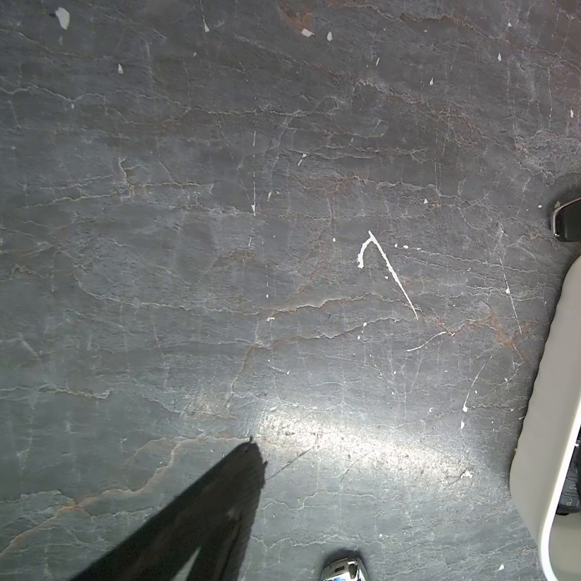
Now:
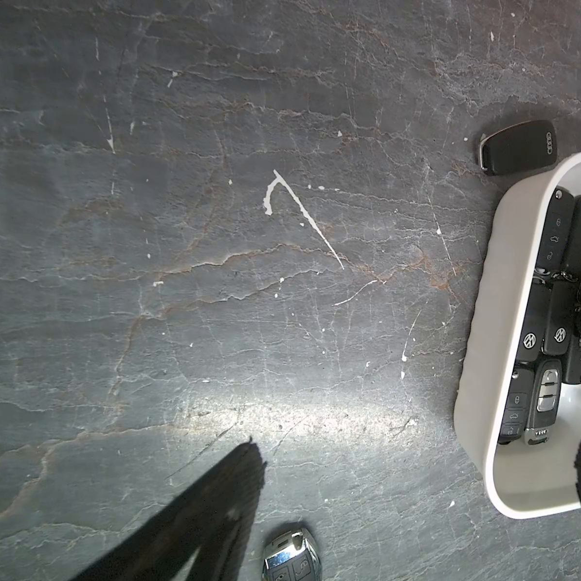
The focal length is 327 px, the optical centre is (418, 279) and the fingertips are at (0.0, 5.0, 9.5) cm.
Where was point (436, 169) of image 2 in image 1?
[510, 233]
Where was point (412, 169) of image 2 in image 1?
[487, 232]
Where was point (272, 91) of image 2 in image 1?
[374, 167]
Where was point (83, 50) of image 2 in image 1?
[245, 140]
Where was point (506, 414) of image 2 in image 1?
[567, 483]
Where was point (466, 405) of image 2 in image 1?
[523, 466]
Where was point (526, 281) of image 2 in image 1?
out of view
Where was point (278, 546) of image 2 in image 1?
[335, 570]
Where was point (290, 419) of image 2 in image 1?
[358, 451]
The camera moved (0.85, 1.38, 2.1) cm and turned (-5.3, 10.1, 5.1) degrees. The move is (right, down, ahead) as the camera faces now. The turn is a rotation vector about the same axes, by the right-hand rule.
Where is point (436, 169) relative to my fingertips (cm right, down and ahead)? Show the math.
Match in image 1: (510, 233)
Lens distortion: small, but non-square pixels can throw off triangulation
Estimated depth ≈ 24.2 cm
Right of the camera ≈ 1.3 cm
Down from the camera ≈ -7.6 cm
From the fingertips = (right, down, depth) − fingertips = (1.3, -7.6, 24.2) − (0.0, 5.0, 9.5) = (1.3, -12.6, 14.7) cm
Between the fingers? no
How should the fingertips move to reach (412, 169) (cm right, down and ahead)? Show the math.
Match in image 1: (487, 232)
Lens distortion: small, but non-square pixels can throw off triangulation
Estimated depth ≈ 23.3 cm
Right of the camera ≈ -0.5 cm
Down from the camera ≈ -7.3 cm
From the fingertips = (right, down, depth) − fingertips = (-0.5, -7.3, 23.3) − (0.0, 5.0, 9.5) = (-0.5, -12.3, 13.8) cm
Between the fingers? no
